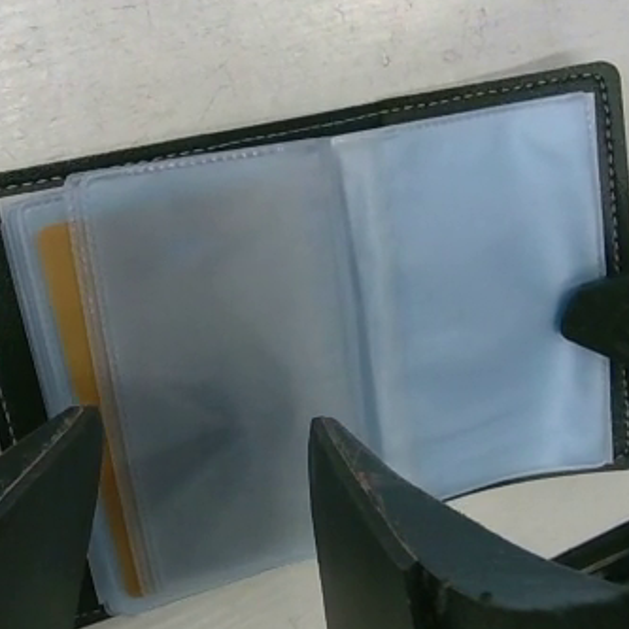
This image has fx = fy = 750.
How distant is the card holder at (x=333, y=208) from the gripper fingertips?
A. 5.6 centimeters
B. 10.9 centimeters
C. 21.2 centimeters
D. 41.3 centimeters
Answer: A.
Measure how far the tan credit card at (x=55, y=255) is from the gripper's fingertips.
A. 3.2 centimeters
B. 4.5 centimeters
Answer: B.
